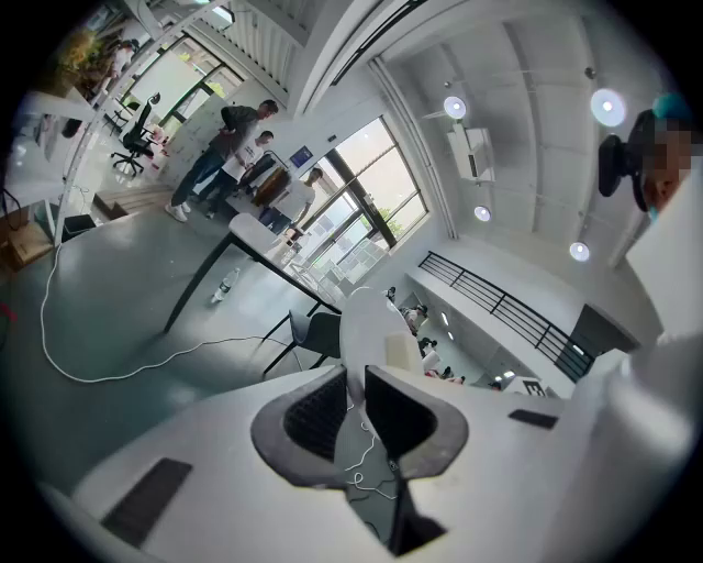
Question: What's the range from the camera to the point at x=410, y=145? Use a full sentence.
Answer: The distance from the camera to the point at x=410, y=145 is 3.81 m.

Question: The point at x=380, y=211 — depth? Use a full sentence.
Answer: The point at x=380, y=211 is at a depth of 4.81 m.

Question: From the camera, how far is the point at x=256, y=420? Use a full sentence.
Answer: The camera sees the point at x=256, y=420 at a depth of 0.04 m.

